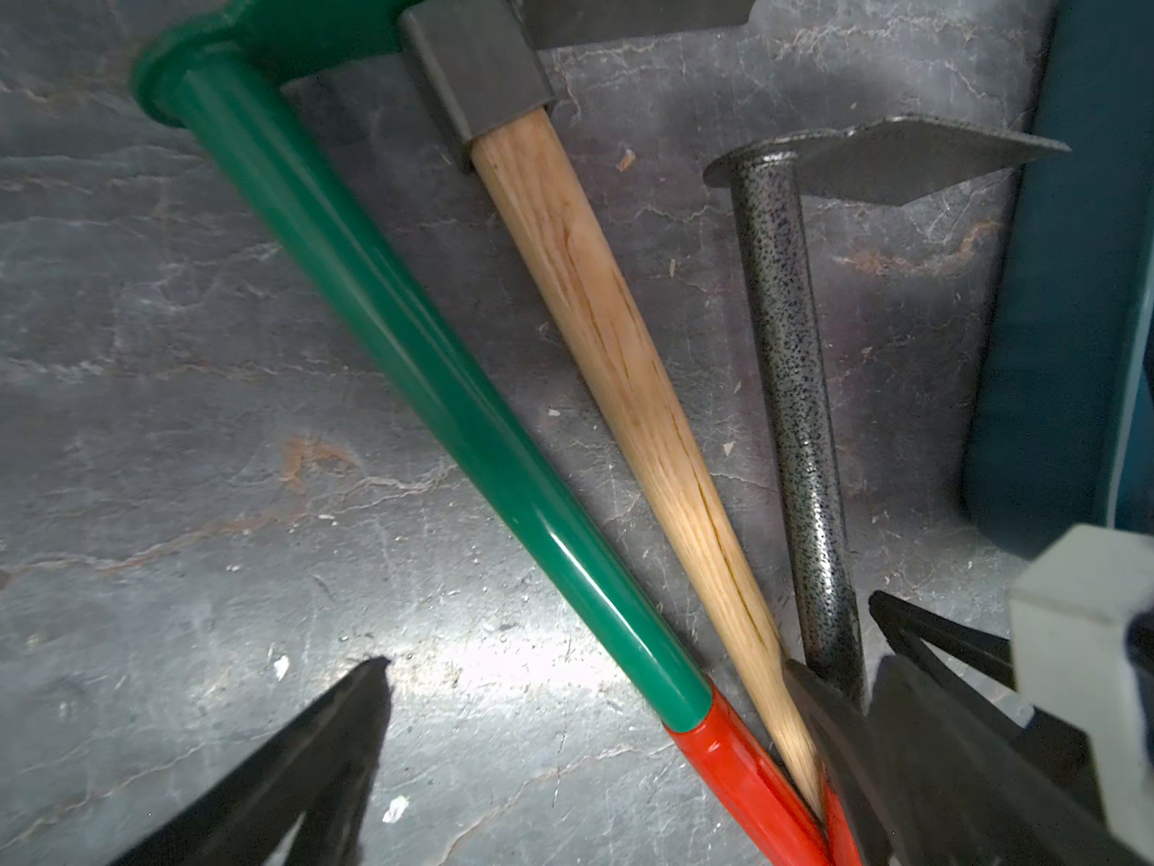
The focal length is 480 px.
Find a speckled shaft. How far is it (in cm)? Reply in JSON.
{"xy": [764, 182], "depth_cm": 15.5}
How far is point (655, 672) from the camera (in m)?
0.17
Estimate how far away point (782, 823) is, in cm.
19.4
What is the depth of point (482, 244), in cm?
15.9
